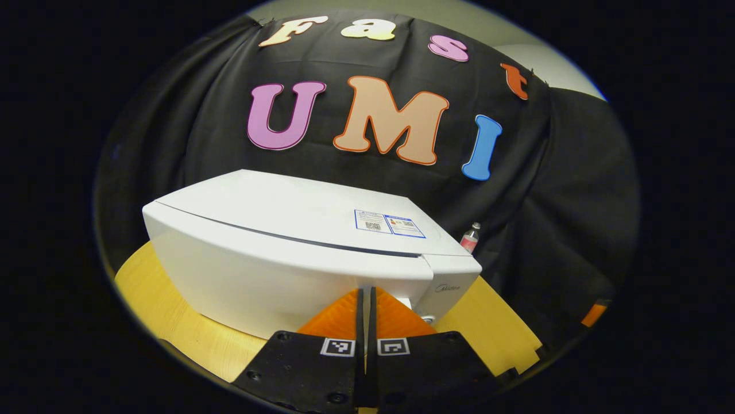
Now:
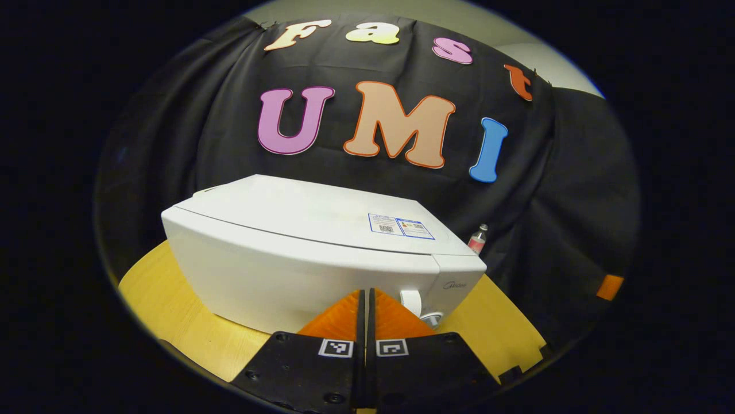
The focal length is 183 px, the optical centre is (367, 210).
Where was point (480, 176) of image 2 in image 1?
[473, 174]
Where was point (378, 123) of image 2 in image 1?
[369, 118]
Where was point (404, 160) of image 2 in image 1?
[395, 156]
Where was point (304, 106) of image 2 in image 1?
[294, 101]
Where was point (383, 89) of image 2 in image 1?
[375, 84]
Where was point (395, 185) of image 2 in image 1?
[385, 182]
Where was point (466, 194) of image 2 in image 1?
[458, 192]
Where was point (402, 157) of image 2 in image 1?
[393, 153]
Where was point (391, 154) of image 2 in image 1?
[382, 150]
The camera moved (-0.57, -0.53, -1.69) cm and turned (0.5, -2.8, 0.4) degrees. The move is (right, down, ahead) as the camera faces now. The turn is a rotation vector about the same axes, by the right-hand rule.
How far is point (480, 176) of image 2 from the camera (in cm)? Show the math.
Same point in image 1: (473, 174)
Lens distortion: too large to triangulate
Depth ≈ 58.1 cm
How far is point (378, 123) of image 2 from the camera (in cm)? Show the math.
Same point in image 1: (369, 118)
Lens distortion: too large to triangulate
Depth ≈ 54.2 cm
